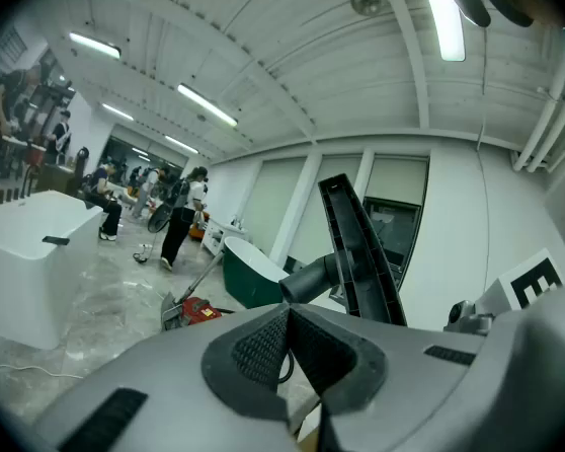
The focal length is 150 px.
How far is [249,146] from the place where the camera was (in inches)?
142.18

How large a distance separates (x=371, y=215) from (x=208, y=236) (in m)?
3.095

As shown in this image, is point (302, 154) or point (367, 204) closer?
point (367, 204)

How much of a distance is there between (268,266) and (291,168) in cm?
197.0

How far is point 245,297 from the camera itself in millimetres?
1770

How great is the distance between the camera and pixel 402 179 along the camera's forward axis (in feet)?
5.295

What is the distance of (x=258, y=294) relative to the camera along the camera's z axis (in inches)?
66.84

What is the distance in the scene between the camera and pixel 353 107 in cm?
164.9

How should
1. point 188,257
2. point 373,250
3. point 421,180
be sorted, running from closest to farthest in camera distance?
point 373,250
point 421,180
point 188,257

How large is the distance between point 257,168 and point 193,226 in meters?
2.162

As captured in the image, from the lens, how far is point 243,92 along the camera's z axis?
199.3 centimetres

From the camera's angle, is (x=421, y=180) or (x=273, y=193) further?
(x=273, y=193)

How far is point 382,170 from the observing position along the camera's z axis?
181.7 cm

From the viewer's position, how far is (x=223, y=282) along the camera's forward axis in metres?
2.190

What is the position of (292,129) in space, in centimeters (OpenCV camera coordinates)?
(17.3, -184.3, 262.6)

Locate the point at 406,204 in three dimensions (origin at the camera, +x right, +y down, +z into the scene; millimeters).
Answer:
(1502, -271, 1533)

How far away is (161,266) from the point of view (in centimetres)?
179.6

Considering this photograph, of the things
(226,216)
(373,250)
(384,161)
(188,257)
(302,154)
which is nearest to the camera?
(373,250)

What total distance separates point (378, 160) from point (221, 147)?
4573 mm

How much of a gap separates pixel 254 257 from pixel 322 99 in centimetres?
258.5

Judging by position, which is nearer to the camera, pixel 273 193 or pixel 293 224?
pixel 293 224

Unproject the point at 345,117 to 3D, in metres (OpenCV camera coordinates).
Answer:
(0.914, -1.606, 1.865)

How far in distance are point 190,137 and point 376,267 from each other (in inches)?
223.87
